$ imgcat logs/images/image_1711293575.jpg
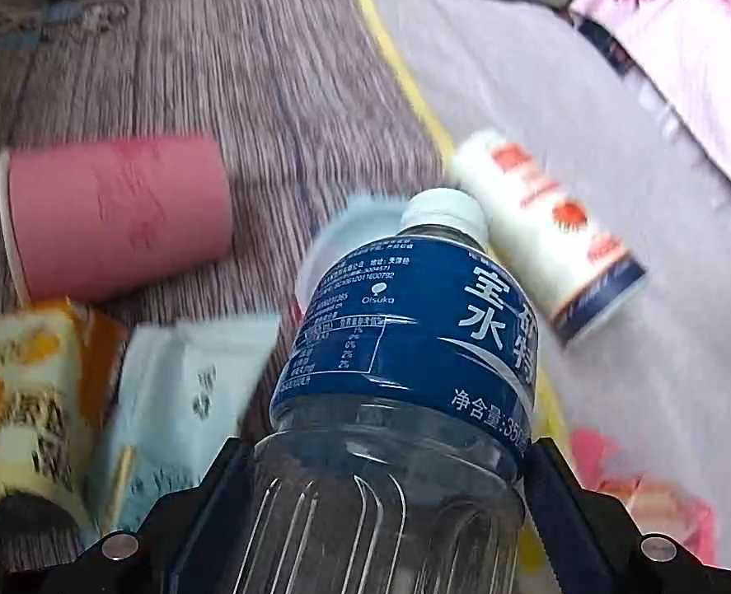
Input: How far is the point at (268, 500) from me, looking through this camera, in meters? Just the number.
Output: 0.095
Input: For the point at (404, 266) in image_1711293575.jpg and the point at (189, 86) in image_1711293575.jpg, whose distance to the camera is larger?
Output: point at (189, 86) in image_1711293575.jpg
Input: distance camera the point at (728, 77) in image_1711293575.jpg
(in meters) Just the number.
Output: 0.526
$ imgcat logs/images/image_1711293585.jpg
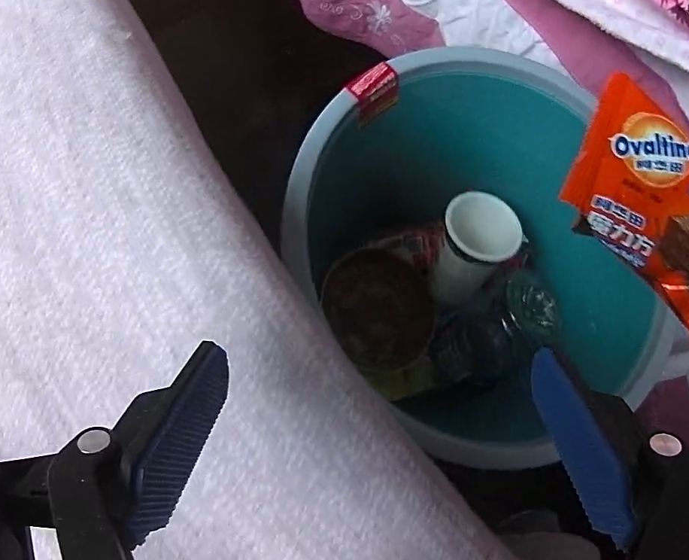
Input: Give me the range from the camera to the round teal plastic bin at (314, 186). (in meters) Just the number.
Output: 0.219
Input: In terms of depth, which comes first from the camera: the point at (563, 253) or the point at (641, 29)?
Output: point at (641, 29)
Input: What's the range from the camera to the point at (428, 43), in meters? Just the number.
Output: 0.461
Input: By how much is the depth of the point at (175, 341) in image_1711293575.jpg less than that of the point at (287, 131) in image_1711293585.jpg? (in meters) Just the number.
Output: 0.596
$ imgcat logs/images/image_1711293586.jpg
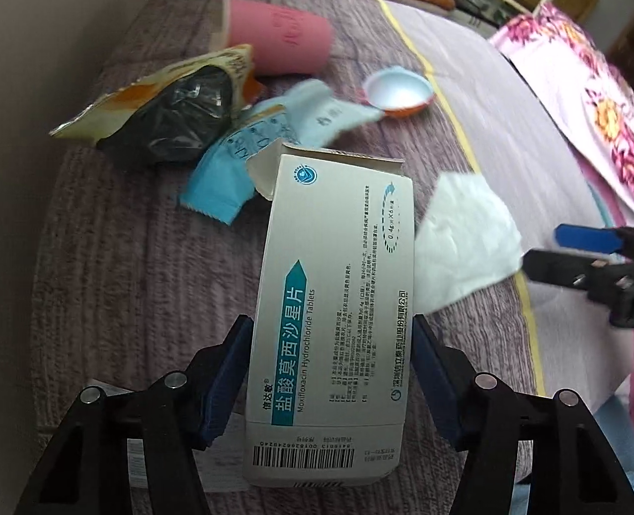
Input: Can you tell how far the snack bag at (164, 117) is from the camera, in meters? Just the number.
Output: 0.134
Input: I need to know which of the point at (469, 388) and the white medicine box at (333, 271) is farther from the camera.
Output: white medicine box at (333, 271)
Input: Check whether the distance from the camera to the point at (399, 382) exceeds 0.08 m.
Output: Yes
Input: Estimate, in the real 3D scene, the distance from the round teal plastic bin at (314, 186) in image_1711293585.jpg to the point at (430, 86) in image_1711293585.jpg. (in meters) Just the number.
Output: 0.105
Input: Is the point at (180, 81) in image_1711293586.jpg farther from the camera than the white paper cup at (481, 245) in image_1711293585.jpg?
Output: No
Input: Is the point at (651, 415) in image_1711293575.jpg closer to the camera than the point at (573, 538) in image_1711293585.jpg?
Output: Yes
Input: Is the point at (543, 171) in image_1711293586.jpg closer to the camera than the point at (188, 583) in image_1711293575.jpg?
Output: No
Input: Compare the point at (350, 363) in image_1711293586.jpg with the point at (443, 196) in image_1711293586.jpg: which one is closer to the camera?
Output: point at (350, 363) in image_1711293586.jpg
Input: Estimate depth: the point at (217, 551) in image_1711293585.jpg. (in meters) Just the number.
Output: 0.126
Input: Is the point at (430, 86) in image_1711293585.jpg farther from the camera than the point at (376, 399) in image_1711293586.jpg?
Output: Yes
